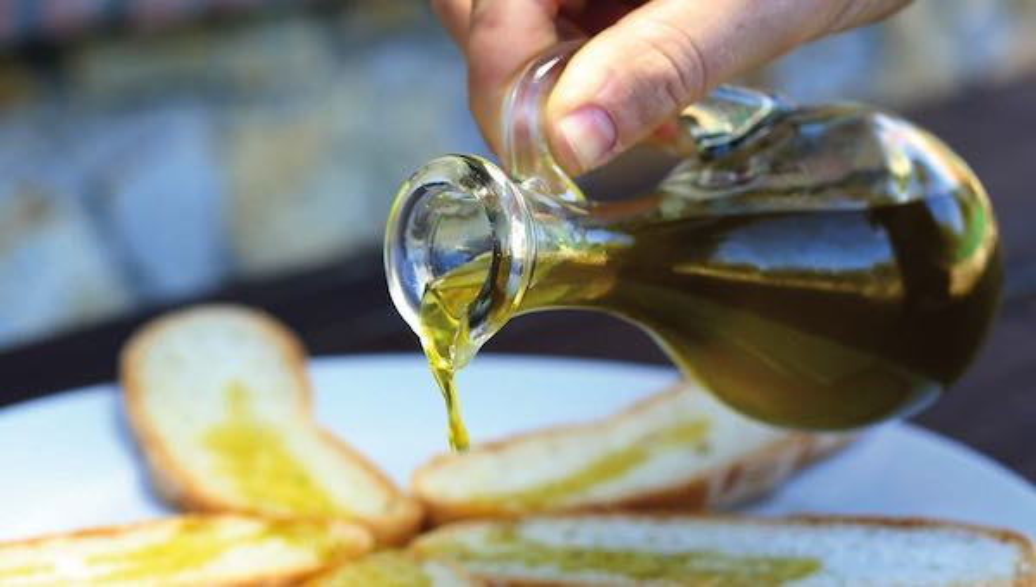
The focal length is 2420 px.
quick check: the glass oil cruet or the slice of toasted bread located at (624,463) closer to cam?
glass oil cruet
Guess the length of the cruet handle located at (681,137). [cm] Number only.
5.8
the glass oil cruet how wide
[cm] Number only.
6.2
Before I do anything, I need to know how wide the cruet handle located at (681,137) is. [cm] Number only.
3.2
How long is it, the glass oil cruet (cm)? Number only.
12.5
